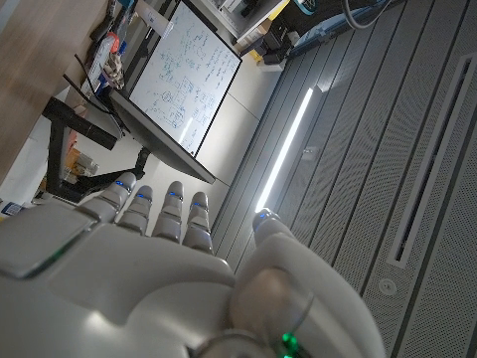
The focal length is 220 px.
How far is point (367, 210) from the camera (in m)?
1.403
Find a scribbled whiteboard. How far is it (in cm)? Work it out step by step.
Position in the image: (191, 68)
Edge pixels: (150, 58), (223, 97)
Span in the image = √((223 − 150)² + (97 − 58)²) = 83 px
True span ≈ 77.9 cm
Depth = focal length × true span ÷ span in the image = 220 × 77.9 ÷ 83 = 206.5 cm
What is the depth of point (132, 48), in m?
2.006
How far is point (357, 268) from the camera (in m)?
1.310
